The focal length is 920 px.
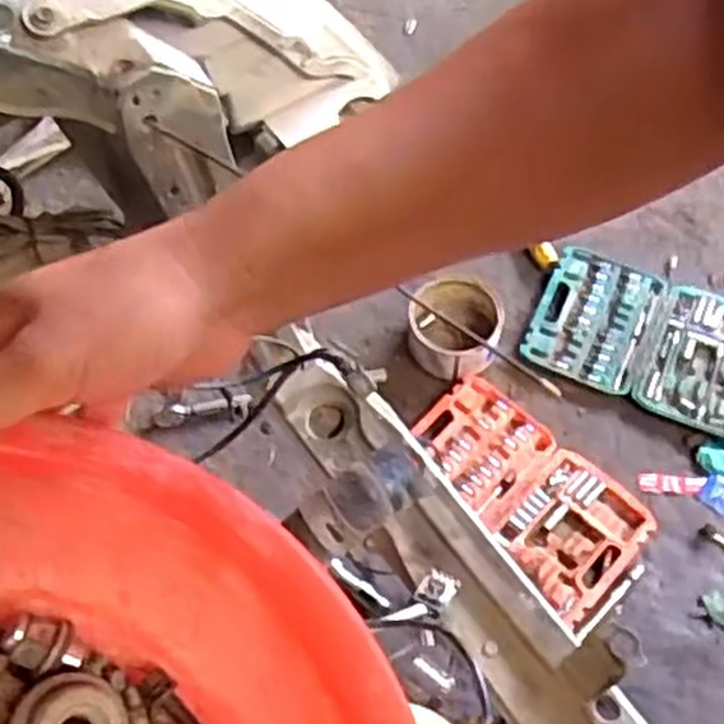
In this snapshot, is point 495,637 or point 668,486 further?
point 668,486

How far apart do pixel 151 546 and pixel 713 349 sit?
4.567ft

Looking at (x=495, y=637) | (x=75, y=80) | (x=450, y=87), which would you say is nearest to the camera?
(x=450, y=87)

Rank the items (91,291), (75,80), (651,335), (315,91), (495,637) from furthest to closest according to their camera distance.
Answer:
(651,335), (495,637), (315,91), (75,80), (91,291)

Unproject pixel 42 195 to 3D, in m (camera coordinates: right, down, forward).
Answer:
(-0.604, -0.313, 1.743)

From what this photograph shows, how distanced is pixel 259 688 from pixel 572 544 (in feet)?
3.711

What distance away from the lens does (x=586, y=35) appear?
36.3 centimetres

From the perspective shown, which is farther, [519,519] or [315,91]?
[519,519]

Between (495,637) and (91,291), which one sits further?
(495,637)

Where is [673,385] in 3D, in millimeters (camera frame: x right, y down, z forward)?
(523, 41, 1554)

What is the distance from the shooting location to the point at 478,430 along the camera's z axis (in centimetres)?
151.8

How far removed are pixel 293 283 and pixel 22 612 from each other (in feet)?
0.675

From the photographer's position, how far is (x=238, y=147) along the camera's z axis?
0.724 m

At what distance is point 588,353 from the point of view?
1.582 metres

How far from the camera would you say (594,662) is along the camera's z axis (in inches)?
33.95

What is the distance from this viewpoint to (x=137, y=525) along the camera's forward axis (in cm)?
37.5

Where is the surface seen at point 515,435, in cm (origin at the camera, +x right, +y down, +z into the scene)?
(25.4, 12.2, 152.3)

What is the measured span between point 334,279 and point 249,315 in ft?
0.124

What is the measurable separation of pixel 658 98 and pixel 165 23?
38.8 centimetres

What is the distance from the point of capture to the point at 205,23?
65.0 centimetres

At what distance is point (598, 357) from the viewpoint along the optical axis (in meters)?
1.575

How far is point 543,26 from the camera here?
36.5 centimetres

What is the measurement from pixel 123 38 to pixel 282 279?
1.012ft
